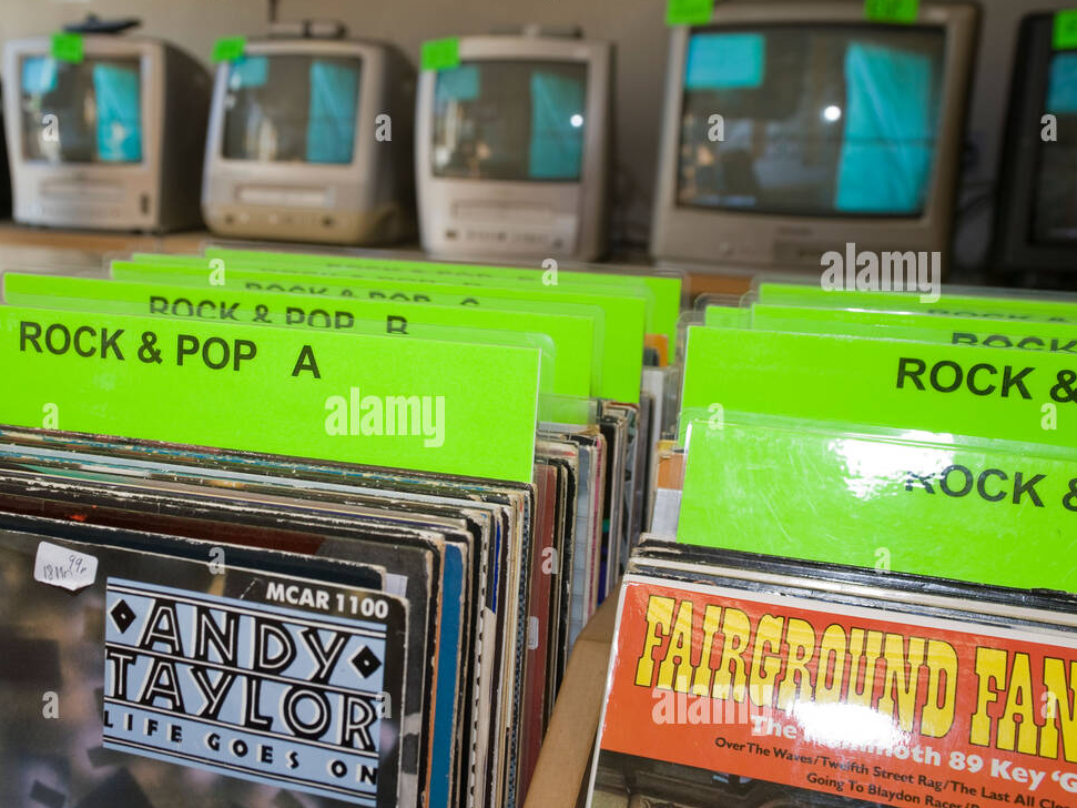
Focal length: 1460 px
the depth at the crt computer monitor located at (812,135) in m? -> 1.56
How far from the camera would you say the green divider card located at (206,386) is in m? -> 0.72
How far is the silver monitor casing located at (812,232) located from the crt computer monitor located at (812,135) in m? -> 0.10
